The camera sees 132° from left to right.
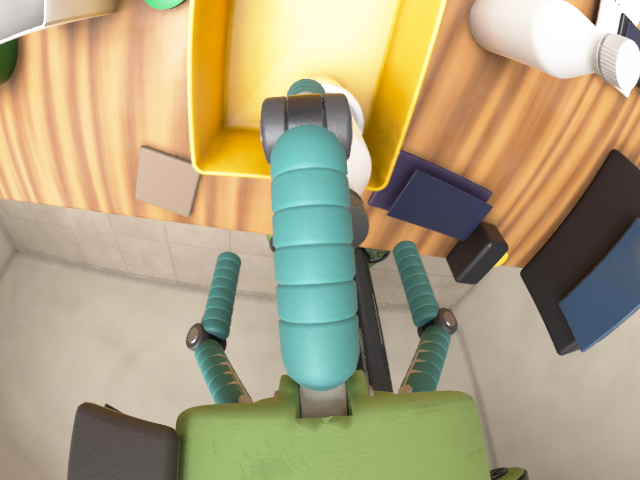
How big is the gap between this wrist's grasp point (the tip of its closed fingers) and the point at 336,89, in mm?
101

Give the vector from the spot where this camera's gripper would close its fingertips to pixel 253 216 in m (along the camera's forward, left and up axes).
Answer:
(0.206, 0.080, 0.017)

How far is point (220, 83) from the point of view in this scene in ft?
0.68

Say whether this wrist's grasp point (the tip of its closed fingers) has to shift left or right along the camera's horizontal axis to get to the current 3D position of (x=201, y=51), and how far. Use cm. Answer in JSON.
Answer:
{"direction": "left", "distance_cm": 7.5}

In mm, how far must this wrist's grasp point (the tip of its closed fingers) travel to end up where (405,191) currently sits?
188

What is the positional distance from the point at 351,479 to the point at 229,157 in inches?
8.63

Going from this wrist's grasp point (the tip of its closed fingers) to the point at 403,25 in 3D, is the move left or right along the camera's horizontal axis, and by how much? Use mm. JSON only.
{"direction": "right", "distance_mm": 69}

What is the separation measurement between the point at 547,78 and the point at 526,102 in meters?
0.04

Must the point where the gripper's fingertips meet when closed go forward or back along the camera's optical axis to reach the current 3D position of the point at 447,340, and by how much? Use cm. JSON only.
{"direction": "back", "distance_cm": 2.4}

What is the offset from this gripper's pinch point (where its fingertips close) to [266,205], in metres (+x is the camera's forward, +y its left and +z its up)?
(0.195, 0.061, 0.029)

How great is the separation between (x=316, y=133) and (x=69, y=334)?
1.98 metres

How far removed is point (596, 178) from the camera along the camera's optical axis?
0.955ft

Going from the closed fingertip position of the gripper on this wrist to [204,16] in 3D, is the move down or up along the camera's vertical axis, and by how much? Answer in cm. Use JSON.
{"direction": "up", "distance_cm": 13.1}

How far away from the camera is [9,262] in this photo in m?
1.21

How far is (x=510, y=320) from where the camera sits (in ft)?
4.67

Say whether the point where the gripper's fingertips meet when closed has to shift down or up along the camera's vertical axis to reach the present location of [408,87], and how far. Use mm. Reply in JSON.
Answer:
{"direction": "up", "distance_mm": 92}

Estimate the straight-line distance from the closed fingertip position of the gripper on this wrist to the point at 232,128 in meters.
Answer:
0.17

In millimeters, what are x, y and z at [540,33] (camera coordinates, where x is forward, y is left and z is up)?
(105, -146, 137)

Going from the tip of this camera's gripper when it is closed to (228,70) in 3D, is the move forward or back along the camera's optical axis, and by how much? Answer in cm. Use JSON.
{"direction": "forward", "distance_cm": 7.6}

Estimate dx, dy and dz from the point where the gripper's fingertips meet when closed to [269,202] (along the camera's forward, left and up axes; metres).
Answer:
(0.193, 0.057, 0.032)
